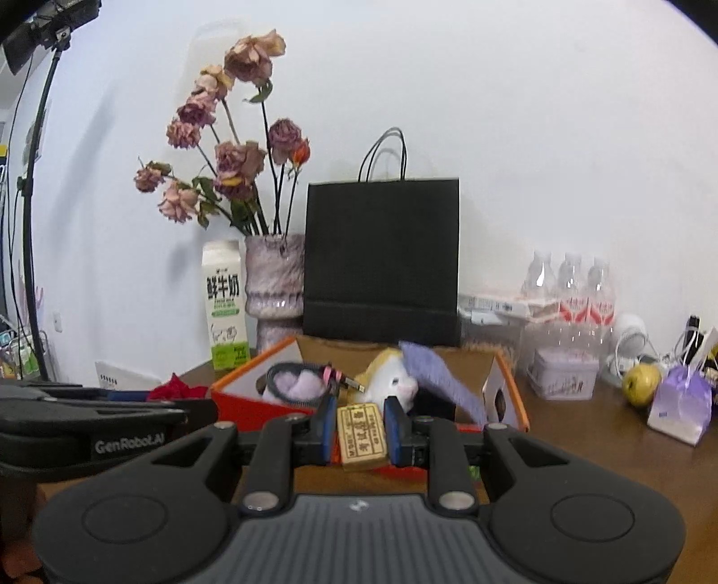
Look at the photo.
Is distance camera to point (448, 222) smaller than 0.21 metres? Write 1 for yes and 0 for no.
0
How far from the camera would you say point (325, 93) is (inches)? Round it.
22 inches
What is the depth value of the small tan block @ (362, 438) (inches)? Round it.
5 inches
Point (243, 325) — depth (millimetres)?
578 millimetres
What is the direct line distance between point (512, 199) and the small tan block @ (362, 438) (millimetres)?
562 millimetres
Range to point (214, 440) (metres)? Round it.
0.08 metres
